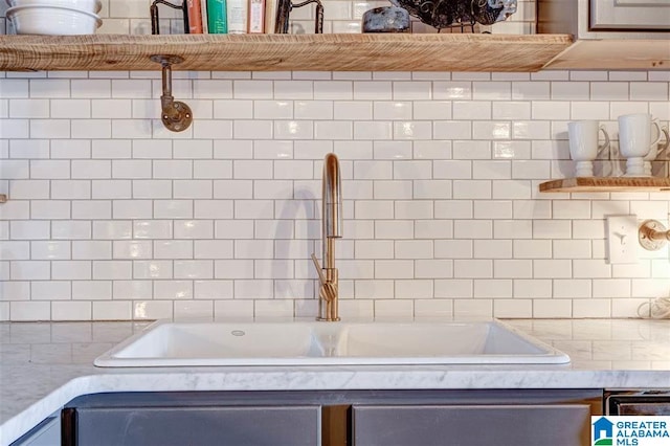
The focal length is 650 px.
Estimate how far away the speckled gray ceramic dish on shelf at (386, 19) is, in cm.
160.2
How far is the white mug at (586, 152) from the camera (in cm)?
173.0
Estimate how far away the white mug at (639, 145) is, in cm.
168.7
